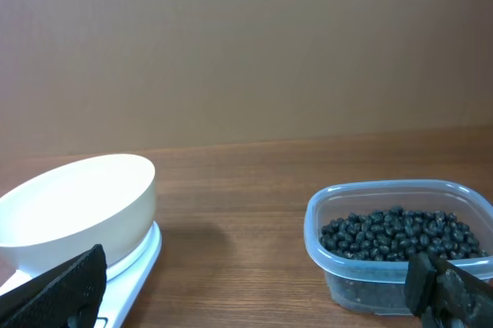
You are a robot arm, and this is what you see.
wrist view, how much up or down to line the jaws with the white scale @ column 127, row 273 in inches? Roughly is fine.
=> Estimate: 7 in down.
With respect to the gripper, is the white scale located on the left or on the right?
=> That's left.
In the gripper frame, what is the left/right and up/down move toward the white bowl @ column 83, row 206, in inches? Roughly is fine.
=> Move 9 in left and 6 in down.
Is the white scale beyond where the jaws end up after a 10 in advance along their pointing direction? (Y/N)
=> N
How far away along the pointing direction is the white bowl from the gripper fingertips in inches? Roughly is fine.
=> About 10 in, forward only.
